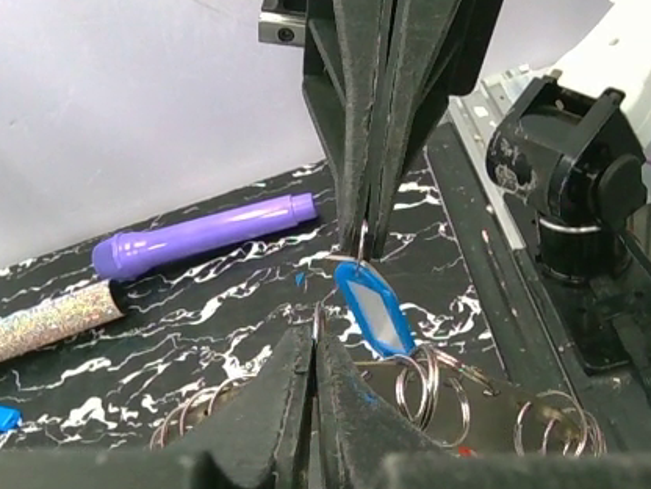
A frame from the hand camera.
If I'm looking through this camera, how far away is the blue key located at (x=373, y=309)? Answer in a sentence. It's roughly 18.5 cm from the lens.
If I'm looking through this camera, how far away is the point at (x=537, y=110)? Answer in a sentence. It's roughly 39.7 cm from the lens.
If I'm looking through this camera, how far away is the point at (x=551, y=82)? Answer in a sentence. It's roughly 39.4 cm from the lens.
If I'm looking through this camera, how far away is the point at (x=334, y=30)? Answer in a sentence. It's roughly 19.4 cm from the lens.
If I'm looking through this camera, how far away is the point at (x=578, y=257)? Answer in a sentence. It's roughly 43.0 cm from the lens.
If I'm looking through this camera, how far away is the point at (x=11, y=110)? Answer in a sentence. It's roughly 64.2 cm from the lens.
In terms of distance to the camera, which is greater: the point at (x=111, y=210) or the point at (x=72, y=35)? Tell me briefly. Looks like the point at (x=111, y=210).
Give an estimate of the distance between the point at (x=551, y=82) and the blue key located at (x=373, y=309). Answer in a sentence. It comes to 27.5 cm.
